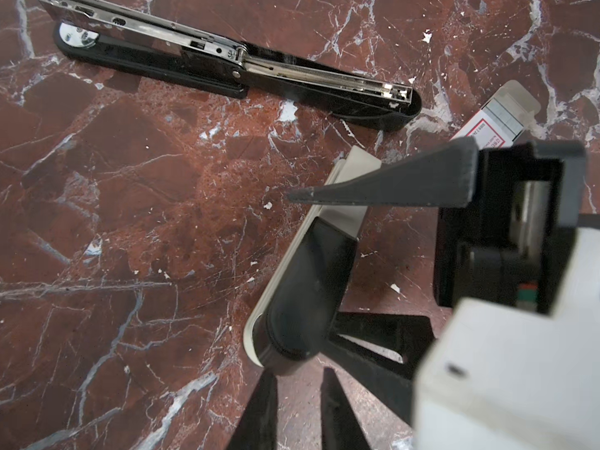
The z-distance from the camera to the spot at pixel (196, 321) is 19.2 cm.
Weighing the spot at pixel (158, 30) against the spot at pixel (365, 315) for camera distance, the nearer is the spot at pixel (365, 315).
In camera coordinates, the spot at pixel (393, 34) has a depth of 26.5 cm.
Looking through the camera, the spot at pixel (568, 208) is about 8.4 cm away.
